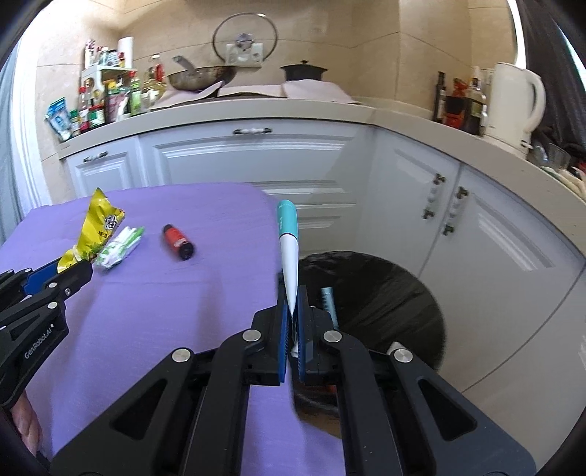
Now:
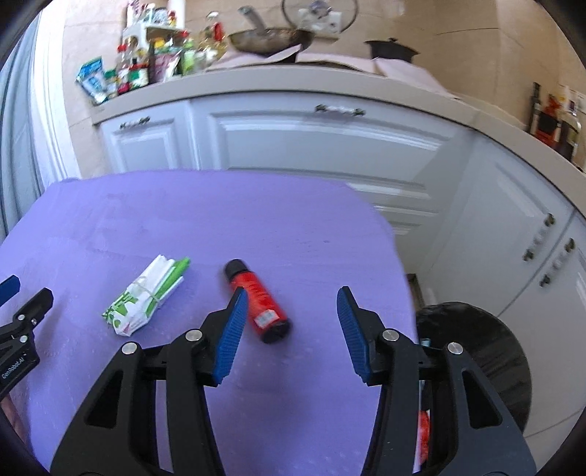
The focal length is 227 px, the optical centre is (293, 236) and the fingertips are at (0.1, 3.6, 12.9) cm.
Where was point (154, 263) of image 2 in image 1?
[123, 230]
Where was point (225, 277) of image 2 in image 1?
[163, 237]
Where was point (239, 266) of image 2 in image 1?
[169, 227]
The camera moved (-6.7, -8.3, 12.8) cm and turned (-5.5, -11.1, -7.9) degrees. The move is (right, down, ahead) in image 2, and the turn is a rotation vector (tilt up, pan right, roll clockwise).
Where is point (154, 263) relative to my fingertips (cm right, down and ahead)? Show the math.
In image 1: (123, 230)
Lens distortion: too large to triangulate
Estimated depth ≈ 15.8 cm
Right of the camera ≈ -11.3 cm
Down from the camera ≈ 2.2 cm
Offset = (right, down, depth) − fingertips = (-11.3, 2.2, 15.8) − (0.1, 3.6, 12.9) = (-11.4, -1.4, 2.9) cm
Would closing now pinch that exact spot? no
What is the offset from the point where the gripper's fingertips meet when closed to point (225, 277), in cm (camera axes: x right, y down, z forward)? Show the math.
In image 1: (163, 237)
Lens distortion: large, but it has little effect on this depth
Corrected for the turn = (163, 237) rotated by (5.5, 11.1, 7.9) degrees = (218, 202)
Shift in y = 202 − 277 = -75 px
Pixels from centre = 202 − 236 = -34 px
Depth = (focal length × move down − pixels from centre × move ahead) / shift = (227 × (-8.3) − (-34) × 12.8) / (-75) = (-1884.1 − (-435.2)) / (-75) = -1448.9 / (-75) = 19.3 cm
Right of the camera ≈ -6.0 cm
Down from the camera ≈ 3.6 cm
Offset = (right, down, depth) − fingertips = (-6.0, 3.6, 19.3) − (0.1, 3.6, 12.9) = (-6.1, 0.0, 6.4) cm
Would closing now pinch that exact spot? no
